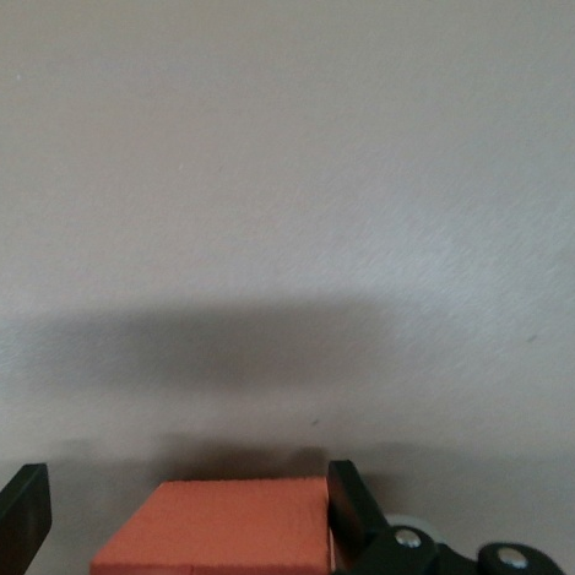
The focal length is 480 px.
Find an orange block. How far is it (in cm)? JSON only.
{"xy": [218, 531], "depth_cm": 12.8}
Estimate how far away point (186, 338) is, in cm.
17.1
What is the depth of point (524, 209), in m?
0.149
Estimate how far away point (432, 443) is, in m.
0.152
